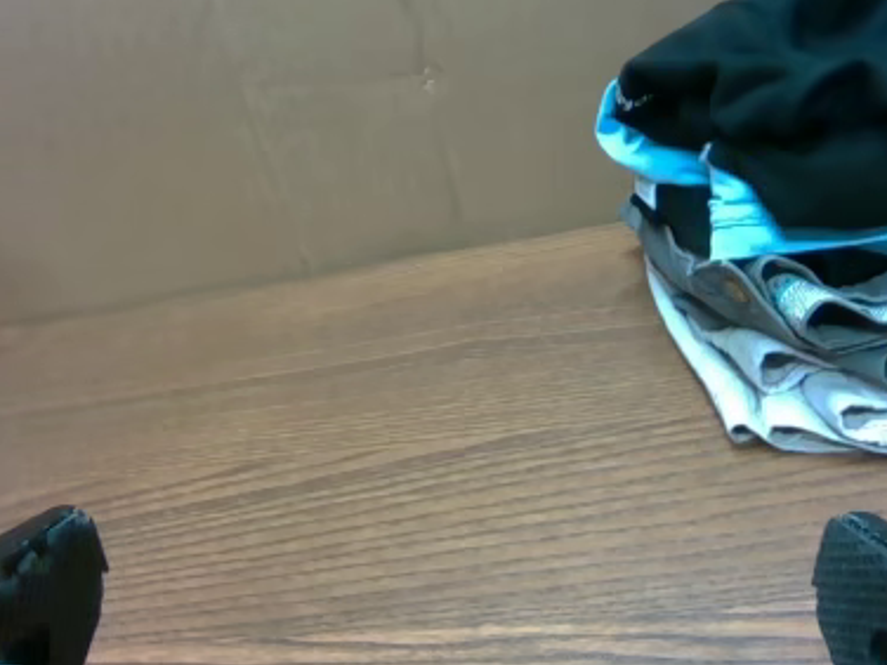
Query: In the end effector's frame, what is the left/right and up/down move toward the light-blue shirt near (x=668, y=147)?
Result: Right 11.4 centimetres, down 4.3 centimetres
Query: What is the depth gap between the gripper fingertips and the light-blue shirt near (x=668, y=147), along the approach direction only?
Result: 34.1 centimetres
